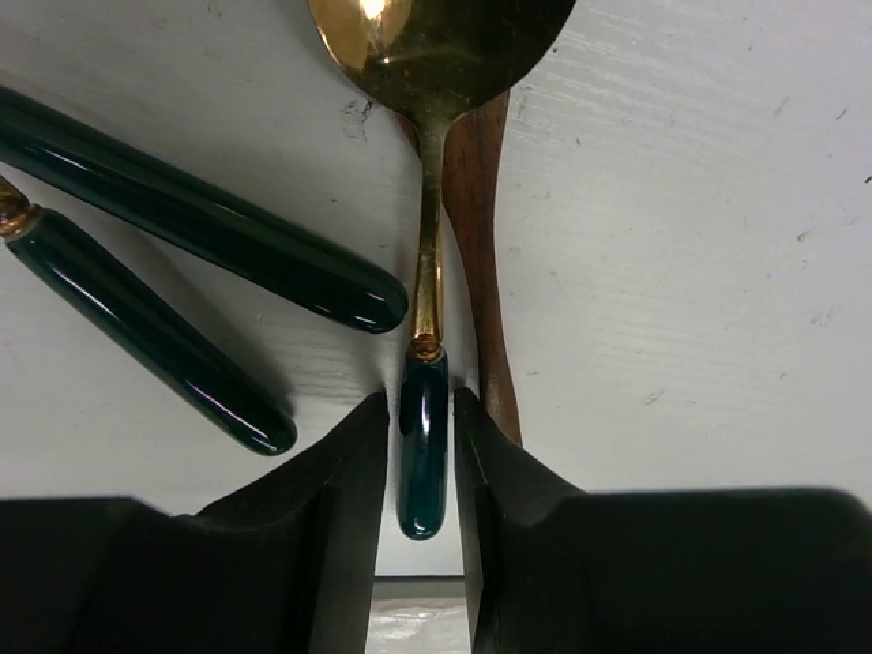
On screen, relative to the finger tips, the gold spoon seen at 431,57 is higher.
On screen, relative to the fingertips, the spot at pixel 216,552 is lower.
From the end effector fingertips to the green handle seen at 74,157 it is 9.5 centimeters.
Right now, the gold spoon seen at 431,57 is 8.8 centimeters from the gripper tips.
